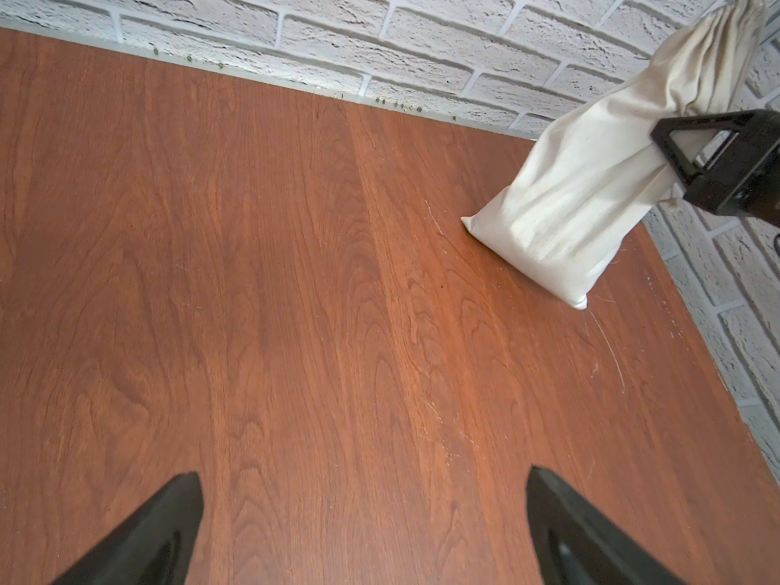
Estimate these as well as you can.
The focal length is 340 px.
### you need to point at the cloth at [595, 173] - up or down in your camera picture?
up

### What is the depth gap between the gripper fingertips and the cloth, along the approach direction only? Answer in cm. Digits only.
31.6

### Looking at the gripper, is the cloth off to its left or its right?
right

